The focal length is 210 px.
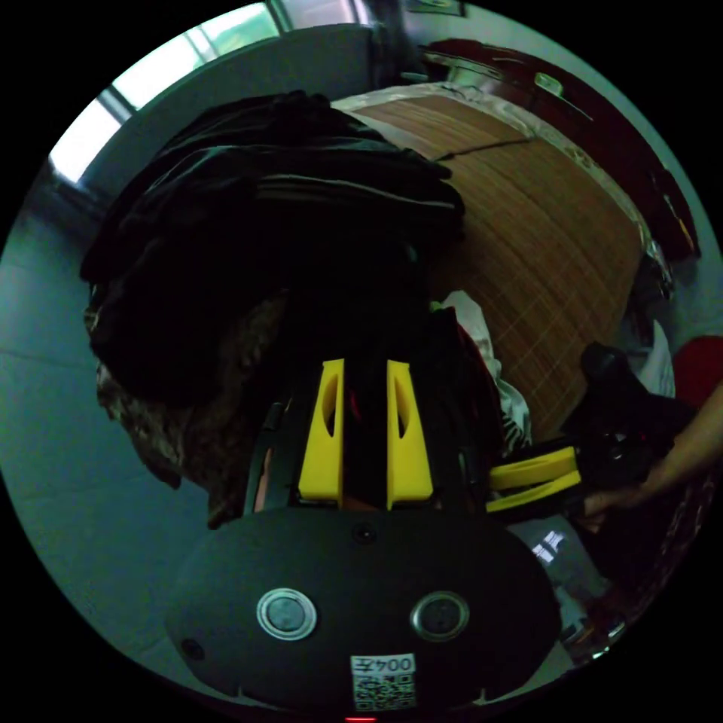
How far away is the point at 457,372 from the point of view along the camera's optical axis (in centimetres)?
27.6

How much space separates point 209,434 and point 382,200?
54.5 cm

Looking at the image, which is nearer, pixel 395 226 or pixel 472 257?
pixel 395 226

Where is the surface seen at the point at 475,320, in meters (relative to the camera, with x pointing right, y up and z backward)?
(0.267, 0.111, -0.455)

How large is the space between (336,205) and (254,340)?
287 millimetres

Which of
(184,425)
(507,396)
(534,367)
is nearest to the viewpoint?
(184,425)

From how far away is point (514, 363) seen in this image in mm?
491

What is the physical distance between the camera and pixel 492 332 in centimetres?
50.8

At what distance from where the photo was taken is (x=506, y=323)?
506 millimetres

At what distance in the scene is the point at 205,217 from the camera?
187 mm

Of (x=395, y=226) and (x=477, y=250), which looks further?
(x=477, y=250)

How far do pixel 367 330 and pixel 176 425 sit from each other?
338 mm

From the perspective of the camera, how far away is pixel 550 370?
0.469 m

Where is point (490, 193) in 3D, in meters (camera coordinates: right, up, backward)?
(0.484, 0.656, -0.551)

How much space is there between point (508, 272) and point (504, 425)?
1.605 feet

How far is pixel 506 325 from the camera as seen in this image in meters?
0.505

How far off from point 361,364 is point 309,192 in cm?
31.7

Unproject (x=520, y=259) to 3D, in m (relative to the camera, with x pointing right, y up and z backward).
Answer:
(0.504, 0.345, -0.517)

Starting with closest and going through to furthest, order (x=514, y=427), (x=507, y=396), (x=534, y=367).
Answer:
(x=514, y=427)
(x=507, y=396)
(x=534, y=367)

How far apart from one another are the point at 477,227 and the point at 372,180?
0.420m

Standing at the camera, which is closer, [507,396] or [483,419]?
[483,419]

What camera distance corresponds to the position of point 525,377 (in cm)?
48.1

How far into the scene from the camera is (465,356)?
0.949 ft
